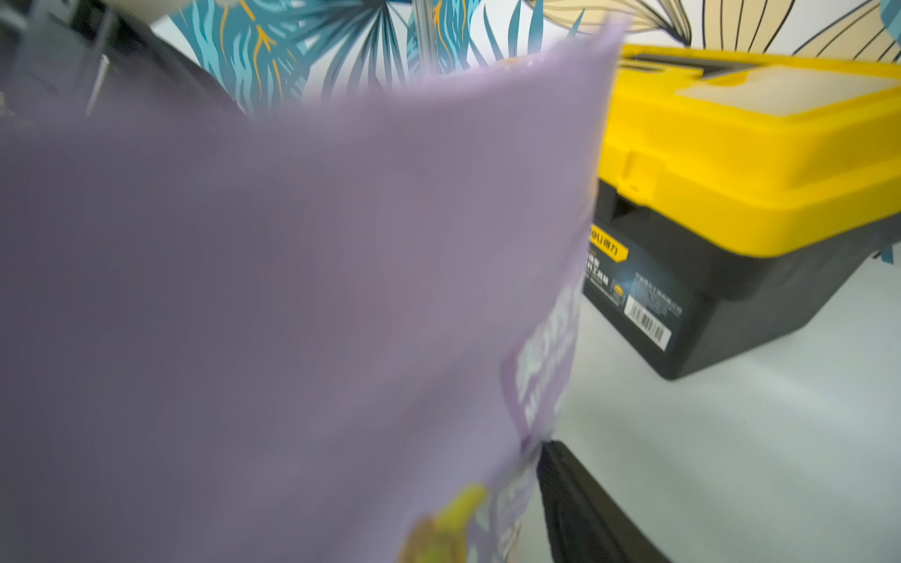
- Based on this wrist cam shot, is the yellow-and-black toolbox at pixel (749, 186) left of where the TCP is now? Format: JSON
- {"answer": false}
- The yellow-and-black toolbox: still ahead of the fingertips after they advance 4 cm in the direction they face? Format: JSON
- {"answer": true}
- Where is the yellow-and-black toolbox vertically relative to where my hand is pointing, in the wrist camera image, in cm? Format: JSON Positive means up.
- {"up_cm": 5.6}
